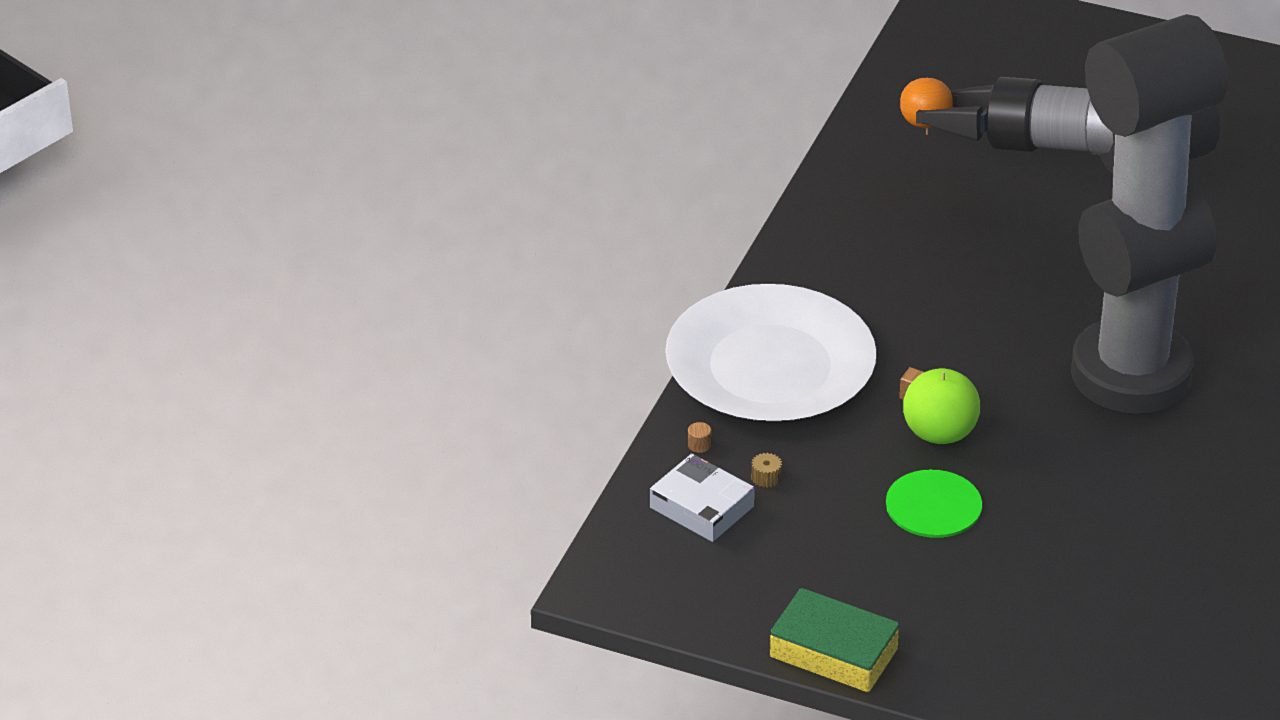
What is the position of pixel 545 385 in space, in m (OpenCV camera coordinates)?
(-0.128, 0.035, 4.866)

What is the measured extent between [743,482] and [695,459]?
0.203 feet

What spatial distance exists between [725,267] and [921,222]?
919mm

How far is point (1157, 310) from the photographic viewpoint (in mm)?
3847

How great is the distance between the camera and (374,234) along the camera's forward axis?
16.786ft

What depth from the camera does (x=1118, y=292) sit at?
12.489 feet

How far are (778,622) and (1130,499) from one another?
443 millimetres

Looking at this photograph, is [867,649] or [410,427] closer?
[867,649]

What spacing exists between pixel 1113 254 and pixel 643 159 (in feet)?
5.089

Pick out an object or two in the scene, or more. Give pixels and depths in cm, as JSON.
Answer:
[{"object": "plate", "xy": [770, 352], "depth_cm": 398.0}, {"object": "sponge", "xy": [834, 639], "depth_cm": 359.2}]

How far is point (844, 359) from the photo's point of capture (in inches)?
156.03

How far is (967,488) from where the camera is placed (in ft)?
12.503

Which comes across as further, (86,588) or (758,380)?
(86,588)

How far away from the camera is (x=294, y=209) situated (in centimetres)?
516.0

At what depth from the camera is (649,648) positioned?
364.7 centimetres

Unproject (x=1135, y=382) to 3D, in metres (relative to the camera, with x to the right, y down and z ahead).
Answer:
(0.539, 0.024, 3.894)

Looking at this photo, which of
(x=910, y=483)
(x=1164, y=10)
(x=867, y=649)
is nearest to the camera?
(x=867, y=649)

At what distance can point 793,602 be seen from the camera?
11.918 ft
